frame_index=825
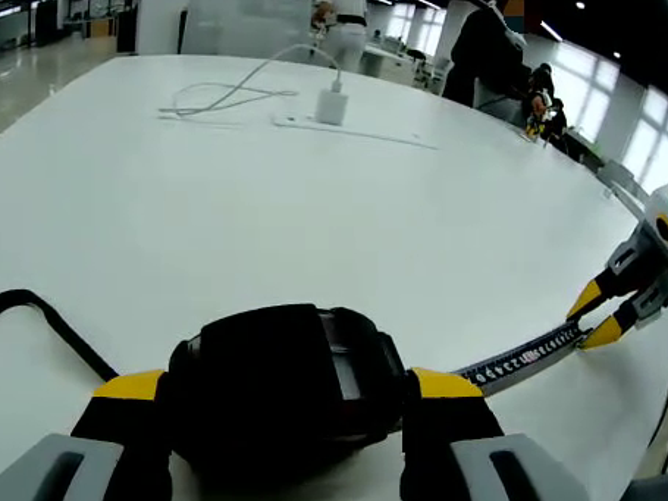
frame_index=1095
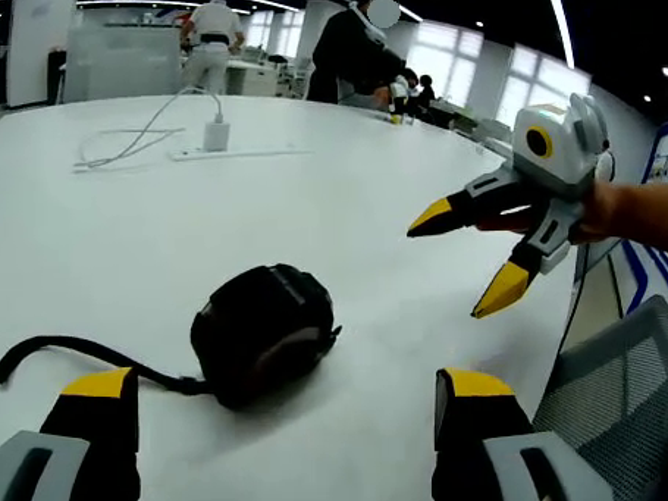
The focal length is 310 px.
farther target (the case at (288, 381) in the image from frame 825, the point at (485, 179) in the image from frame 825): The point at (485, 179) in the image from frame 825
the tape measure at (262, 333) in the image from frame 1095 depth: 15 cm
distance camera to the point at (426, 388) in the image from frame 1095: 23 cm
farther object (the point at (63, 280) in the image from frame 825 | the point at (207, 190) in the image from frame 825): The point at (207, 190) in the image from frame 825
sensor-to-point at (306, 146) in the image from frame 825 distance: 38 cm
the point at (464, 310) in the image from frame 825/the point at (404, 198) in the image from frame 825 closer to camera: The point at (464, 310) in the image from frame 825
